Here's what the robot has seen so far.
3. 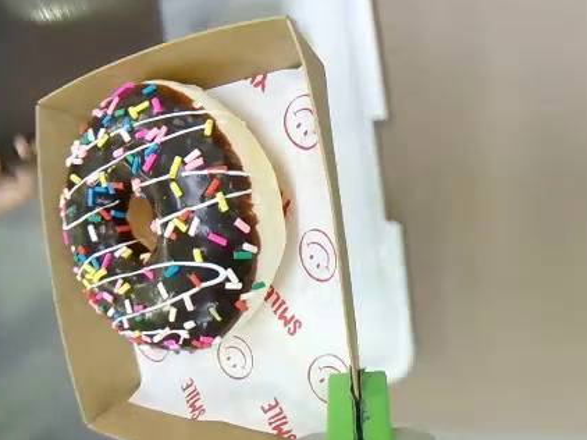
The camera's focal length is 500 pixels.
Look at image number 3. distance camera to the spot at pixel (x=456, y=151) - 45.3 centimetres
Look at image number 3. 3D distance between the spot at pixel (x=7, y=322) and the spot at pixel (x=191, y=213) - 296.6 centimetres
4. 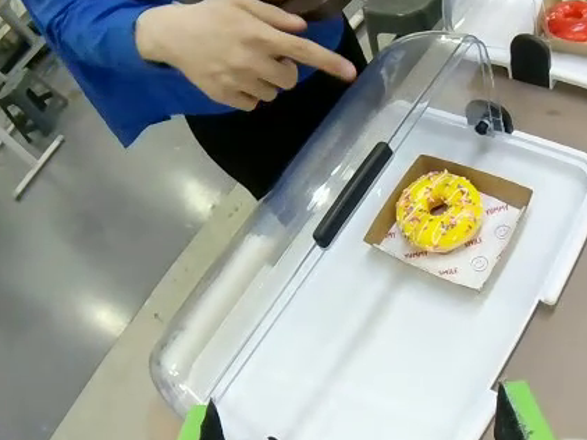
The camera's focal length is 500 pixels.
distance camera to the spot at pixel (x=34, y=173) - 289.5 centimetres
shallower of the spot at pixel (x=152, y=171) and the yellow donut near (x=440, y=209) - the yellow donut near (x=440, y=209)
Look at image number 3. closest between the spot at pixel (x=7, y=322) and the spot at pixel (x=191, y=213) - the spot at pixel (x=191, y=213)
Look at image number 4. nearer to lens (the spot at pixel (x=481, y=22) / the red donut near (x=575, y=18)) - the red donut near (x=575, y=18)
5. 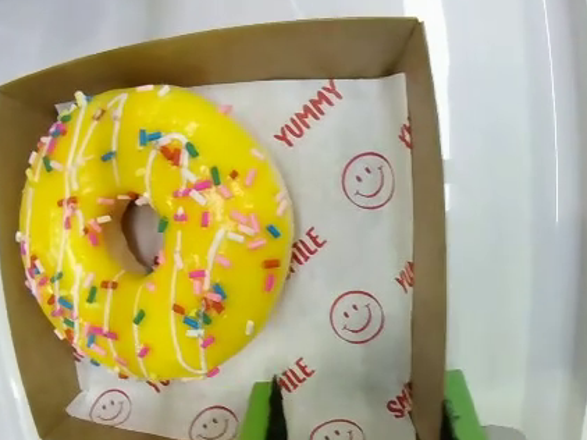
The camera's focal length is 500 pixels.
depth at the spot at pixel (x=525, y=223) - 14.7 centimetres
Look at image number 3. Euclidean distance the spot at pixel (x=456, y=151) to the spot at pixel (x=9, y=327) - 288.4 centimetres
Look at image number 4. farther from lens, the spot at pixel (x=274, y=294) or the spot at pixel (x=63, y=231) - the spot at pixel (x=63, y=231)
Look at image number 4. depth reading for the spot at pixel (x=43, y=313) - 219.0 centimetres
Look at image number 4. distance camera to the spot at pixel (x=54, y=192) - 271.0 centimetres
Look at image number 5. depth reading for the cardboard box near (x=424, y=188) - 14.0 centimetres
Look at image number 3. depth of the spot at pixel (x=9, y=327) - 258.0 centimetres
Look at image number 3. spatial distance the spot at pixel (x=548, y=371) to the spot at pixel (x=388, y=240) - 22.6 centimetres
